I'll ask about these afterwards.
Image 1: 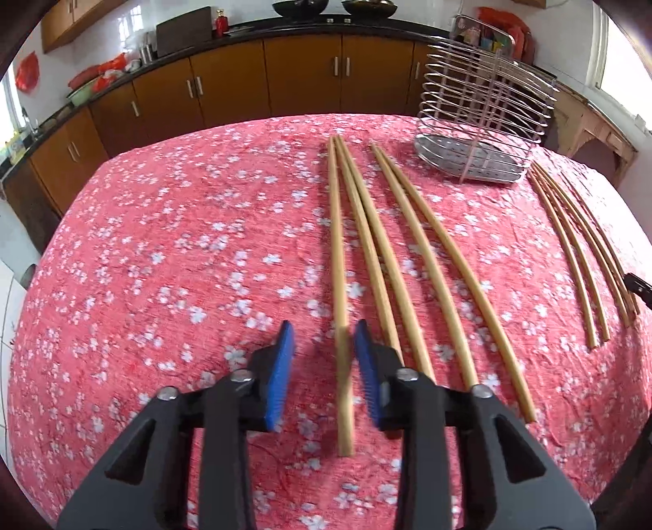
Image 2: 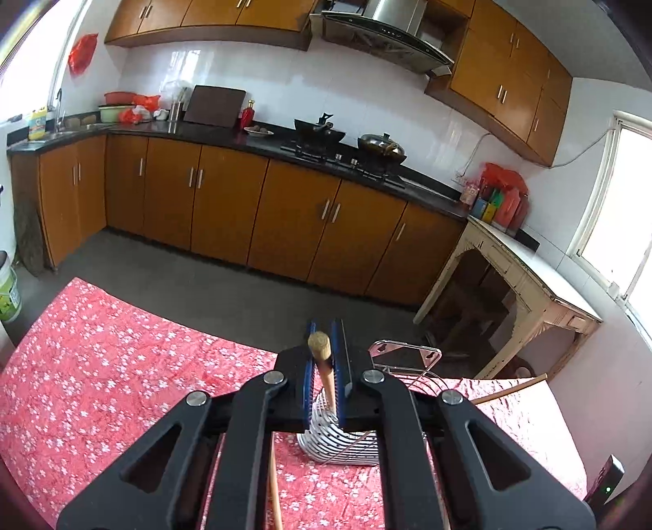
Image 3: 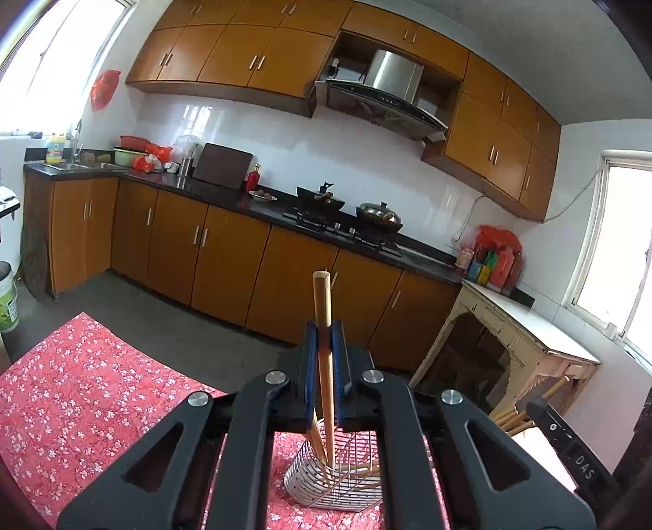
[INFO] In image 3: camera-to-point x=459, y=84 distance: 1.232 m
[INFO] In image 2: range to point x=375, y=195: 1.260 m
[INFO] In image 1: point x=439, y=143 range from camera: 0.229 m
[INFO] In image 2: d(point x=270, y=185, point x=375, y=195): 0.543 m
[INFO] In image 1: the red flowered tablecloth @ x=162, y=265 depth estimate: 0.155 m
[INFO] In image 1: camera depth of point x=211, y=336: 0.126 m
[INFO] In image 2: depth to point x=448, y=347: 1.223 m
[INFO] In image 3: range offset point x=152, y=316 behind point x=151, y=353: 0.254 m
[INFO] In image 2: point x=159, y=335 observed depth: 0.311 m
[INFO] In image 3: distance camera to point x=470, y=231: 1.864 m
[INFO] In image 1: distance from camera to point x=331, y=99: 1.122 m
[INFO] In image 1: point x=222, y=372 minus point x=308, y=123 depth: -0.164 m
